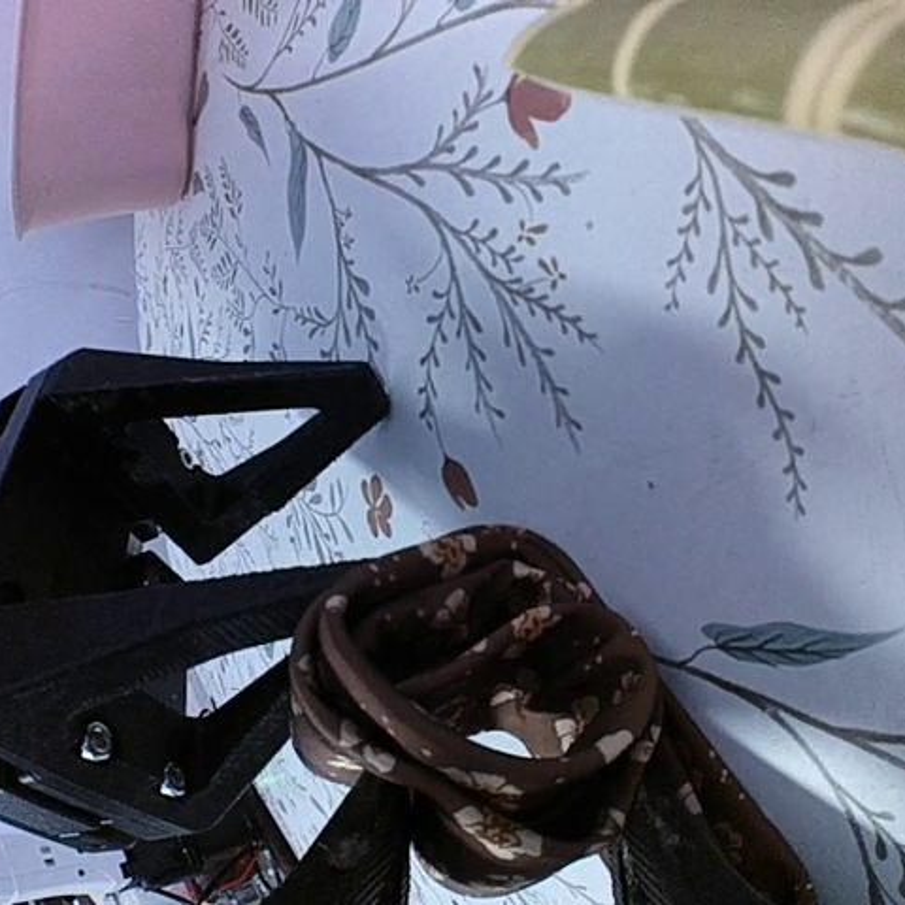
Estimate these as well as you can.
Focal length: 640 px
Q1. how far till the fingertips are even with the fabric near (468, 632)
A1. 11 mm

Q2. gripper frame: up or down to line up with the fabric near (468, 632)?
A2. up

